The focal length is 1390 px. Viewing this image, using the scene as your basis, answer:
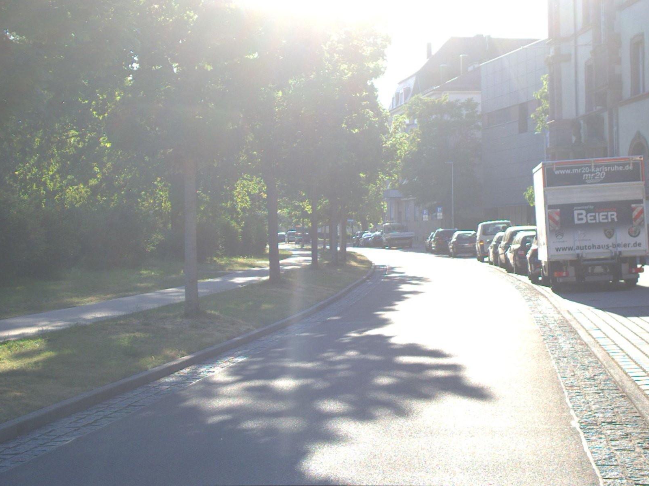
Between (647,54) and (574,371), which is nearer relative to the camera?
(574,371)

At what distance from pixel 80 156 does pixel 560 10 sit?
1030 inches

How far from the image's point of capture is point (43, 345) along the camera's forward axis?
17.4 metres

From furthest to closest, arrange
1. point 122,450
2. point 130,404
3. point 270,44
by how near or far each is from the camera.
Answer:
1. point 270,44
2. point 130,404
3. point 122,450

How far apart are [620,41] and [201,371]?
47.0m

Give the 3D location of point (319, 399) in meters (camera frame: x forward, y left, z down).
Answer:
(12.66, 0.05, 1.42)

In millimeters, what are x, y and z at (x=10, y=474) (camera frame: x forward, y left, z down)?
(9013, 2036, 1496)

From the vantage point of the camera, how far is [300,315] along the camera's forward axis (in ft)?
84.4

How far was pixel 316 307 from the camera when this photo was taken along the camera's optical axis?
92.4 ft

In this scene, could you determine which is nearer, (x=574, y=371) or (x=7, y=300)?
(x=574, y=371)

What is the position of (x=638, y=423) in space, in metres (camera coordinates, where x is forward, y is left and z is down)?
(11.10, -2.50, 1.43)

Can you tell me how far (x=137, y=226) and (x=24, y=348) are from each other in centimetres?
2898

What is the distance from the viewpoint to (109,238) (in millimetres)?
43025

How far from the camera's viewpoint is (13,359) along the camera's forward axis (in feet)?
51.4

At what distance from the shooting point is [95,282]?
3524cm

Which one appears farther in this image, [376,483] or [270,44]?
[270,44]

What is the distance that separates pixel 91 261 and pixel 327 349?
25536mm

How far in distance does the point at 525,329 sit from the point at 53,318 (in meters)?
7.90

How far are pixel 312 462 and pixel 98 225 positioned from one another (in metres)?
35.0

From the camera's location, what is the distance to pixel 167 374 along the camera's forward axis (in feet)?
49.4

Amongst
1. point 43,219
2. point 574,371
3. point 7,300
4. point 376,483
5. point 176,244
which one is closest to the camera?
point 376,483

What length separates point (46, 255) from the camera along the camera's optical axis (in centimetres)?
3284

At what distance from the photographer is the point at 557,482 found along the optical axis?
8.37 meters
